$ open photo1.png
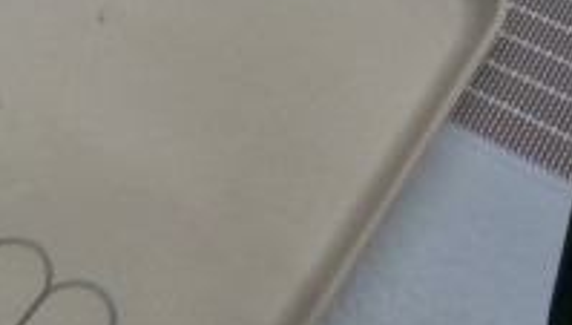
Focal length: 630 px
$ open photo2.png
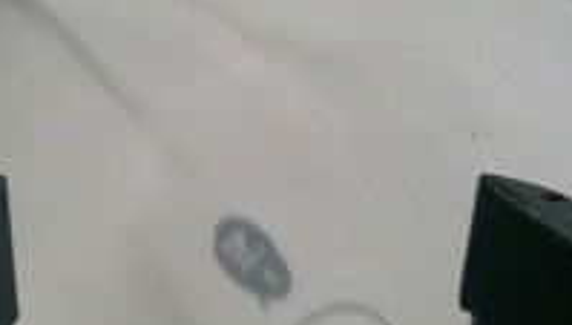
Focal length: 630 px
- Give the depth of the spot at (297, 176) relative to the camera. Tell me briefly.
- 0.221m or so.
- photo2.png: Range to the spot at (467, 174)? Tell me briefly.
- Roughly 0.228m from the viewpoint.
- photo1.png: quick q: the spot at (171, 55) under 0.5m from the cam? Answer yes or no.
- Yes.
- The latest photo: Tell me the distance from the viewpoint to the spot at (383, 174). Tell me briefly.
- About 0.225m from the camera.
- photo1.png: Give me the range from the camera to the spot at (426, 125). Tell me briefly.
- 0.185m, roughly.
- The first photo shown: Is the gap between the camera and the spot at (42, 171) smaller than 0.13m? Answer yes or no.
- No.
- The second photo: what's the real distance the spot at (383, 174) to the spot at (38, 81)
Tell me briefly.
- About 0.135m.
